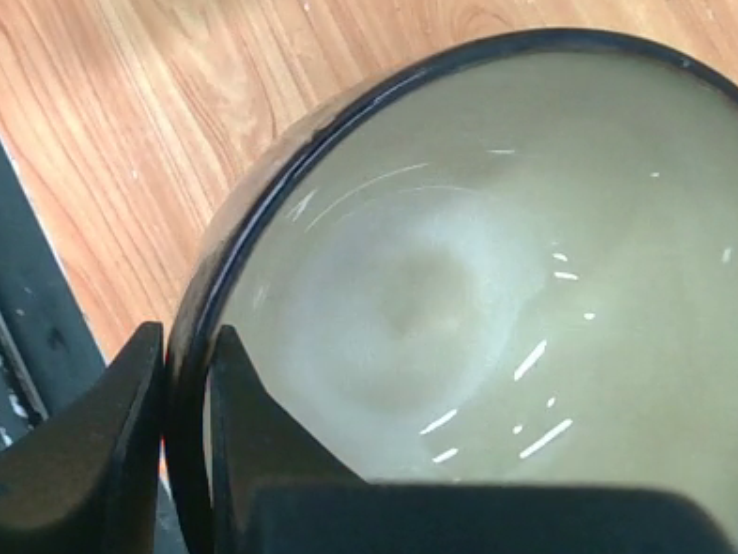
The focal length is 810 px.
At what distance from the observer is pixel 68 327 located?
27.5 centimetres

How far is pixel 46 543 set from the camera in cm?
4.4

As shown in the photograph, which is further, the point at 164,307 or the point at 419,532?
the point at 164,307

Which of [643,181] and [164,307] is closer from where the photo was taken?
[643,181]

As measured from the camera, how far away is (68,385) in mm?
276

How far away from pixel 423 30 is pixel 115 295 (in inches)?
5.54

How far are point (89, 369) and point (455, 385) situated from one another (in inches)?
5.75

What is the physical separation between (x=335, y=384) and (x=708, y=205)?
0.275 ft

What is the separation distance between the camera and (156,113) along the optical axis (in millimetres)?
273

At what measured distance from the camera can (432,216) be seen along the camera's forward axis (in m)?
0.174

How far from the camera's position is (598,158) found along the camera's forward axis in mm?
170

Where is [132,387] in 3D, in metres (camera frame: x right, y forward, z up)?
(-0.032, 0.105, -0.015)

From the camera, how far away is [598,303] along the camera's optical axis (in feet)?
0.617

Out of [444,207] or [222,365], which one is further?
[444,207]

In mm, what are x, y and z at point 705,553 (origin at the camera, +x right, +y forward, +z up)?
(13, 36, -11)

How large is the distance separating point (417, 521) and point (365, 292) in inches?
5.66

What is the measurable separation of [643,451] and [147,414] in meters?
0.126

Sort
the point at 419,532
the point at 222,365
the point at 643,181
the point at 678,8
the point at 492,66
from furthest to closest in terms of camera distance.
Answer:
the point at 678,8 → the point at 643,181 → the point at 492,66 → the point at 222,365 → the point at 419,532

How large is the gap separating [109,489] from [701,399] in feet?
0.480

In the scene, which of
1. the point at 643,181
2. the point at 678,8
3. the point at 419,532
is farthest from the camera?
the point at 678,8

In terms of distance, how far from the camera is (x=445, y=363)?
0.621ft

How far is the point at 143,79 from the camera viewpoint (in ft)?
0.894

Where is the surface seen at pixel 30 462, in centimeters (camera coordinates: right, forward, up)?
(-3.5, 7.9, -1.9)
